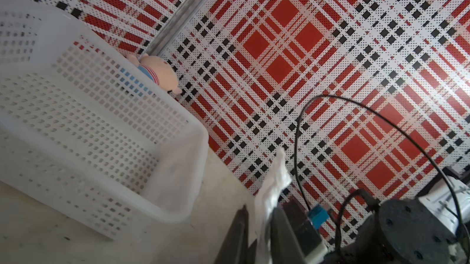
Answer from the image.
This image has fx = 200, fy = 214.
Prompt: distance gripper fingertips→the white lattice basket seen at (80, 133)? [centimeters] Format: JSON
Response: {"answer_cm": 38.0}

